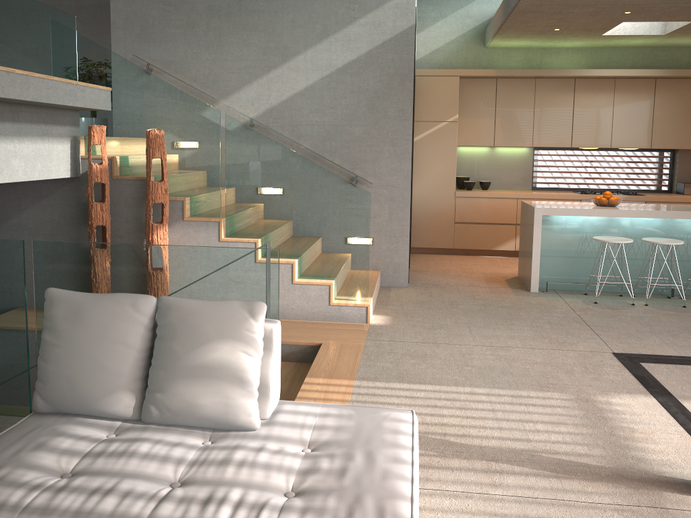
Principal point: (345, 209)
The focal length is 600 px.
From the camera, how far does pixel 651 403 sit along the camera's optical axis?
3.55 metres

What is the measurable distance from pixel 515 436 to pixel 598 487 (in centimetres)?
52

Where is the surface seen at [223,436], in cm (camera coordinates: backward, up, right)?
(-229, -87, -47)

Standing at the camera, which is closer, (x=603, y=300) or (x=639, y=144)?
(x=603, y=300)

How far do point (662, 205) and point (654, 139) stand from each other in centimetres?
187

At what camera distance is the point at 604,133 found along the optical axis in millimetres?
8187

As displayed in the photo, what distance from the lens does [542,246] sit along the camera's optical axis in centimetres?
638

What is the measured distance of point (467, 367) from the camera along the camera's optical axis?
410cm

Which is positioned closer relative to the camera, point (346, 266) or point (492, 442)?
point (492, 442)

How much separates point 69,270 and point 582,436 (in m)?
2.83

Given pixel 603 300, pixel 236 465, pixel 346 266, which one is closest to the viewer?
pixel 236 465

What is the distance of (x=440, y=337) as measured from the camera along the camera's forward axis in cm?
473

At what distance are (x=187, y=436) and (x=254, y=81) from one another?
15.4 ft

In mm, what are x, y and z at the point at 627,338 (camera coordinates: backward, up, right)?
(-4787, -1038, 2267)

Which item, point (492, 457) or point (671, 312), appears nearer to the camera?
point (492, 457)

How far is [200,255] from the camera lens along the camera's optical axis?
3.04 m

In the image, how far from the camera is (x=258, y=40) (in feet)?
20.8

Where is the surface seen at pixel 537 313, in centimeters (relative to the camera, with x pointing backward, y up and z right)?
(-546, -96, 176)

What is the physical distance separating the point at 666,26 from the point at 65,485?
315 inches

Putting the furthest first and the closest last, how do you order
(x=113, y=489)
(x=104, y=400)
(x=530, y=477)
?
(x=530, y=477) → (x=104, y=400) → (x=113, y=489)

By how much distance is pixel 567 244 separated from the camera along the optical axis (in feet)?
20.8

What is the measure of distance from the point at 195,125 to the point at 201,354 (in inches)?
126

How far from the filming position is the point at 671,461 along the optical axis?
2.89 meters
